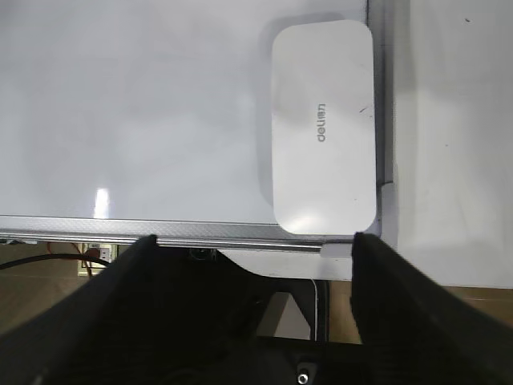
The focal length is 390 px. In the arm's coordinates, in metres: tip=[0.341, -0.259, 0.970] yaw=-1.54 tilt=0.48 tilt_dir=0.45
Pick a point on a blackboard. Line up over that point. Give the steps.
Blackboard: pixel (137, 105)
Where the gripper would land: (290, 220)
Error right in the image ~ -0.118 m
Error up in the image ~ 0.081 m
Image right, in the arm's axes = (cos(yaw), sin(yaw)) = (cos(-1.54), sin(-1.54)) = (0.031, -1.000)
Image up, in the arm's axes = (-sin(yaw), cos(yaw)) = (1.000, 0.031)
Move = error right * image right + error up * image up = -0.118 * (0.031, -1.000) + 0.081 * (1.000, 0.031) = (0.077, 0.121) m
Goal = tip + move = (0.341, -0.259) + (0.077, 0.121) = (0.418, -0.138) m
Distance to move = sqrt(0.077**2 + 0.121**2) = 0.143 m
Lined up before moving (within 0.02 m)? 0.143 >= 0.02, so no
